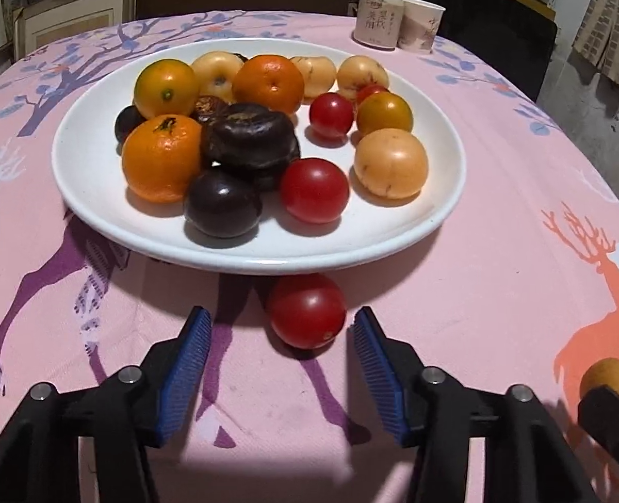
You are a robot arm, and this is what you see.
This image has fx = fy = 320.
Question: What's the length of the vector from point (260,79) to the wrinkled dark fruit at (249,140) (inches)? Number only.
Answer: 3.2

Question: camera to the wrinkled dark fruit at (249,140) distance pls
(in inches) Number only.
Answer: 4.6

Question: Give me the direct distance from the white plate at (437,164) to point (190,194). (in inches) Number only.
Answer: 5.5

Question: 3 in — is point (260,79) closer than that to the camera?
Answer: No

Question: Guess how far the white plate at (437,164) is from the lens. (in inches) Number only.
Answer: 6.9

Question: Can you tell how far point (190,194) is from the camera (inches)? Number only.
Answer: 4.8

